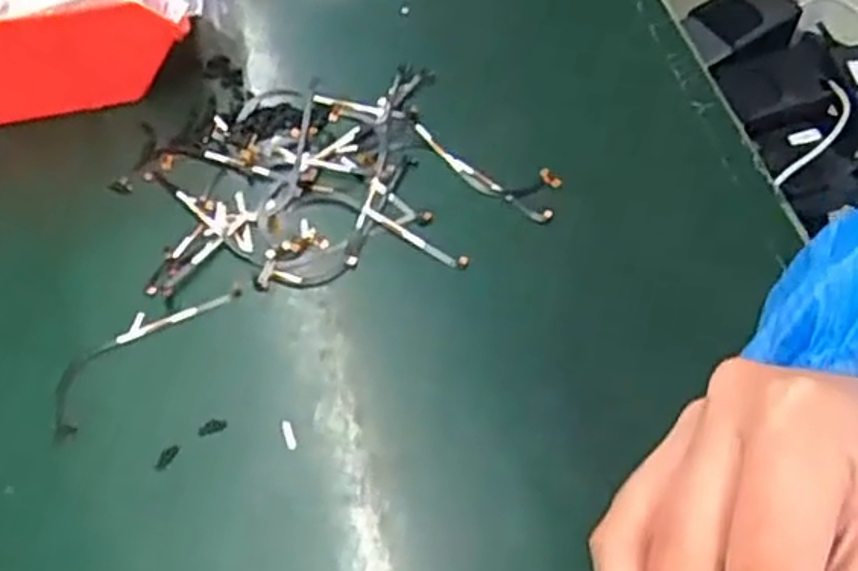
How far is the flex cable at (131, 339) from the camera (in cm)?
34.6
